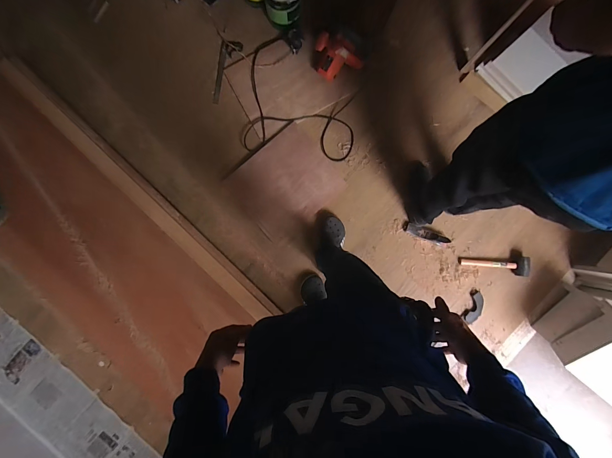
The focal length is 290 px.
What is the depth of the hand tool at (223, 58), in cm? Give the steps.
Edge pixels: (227, 40), (216, 104)
Real size across the line of sight ≈ 31.2 cm
Apparent size = sqrt((227 - 216)^2 + (104 - 40)^2) = 65 px
Depth = focal length * real size / apparent size = 290 * 31.2 / 65 = 139.2 cm
